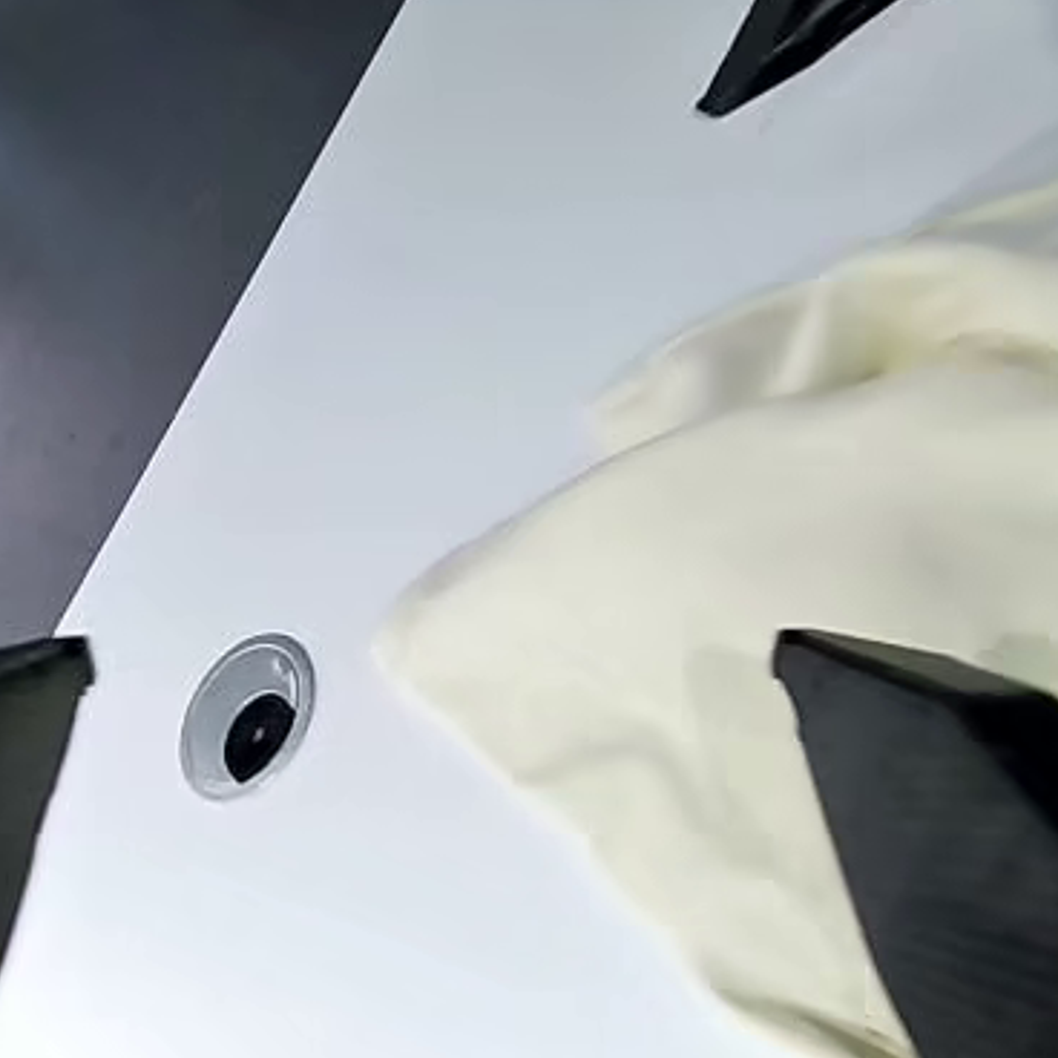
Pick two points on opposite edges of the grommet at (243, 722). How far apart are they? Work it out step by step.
True size ≈ 6.5 cm
Opposite edges: (207, 795), (287, 636)
Apparent size = √((287 − 207)² + (795 − 636)²) = 178 px
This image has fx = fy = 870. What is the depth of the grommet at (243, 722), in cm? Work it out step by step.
Distance = focal length × true size ÷ apparent size = 870 × 6.5 ÷ 178 = 31.8 cm
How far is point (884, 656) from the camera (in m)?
0.084
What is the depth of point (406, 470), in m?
0.334
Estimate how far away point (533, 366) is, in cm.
31.8
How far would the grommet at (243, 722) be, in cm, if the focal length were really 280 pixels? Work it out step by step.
Distance = focal length × true size ÷ apparent size = 280 × 6.5 ÷ 178 = 10.2 cm
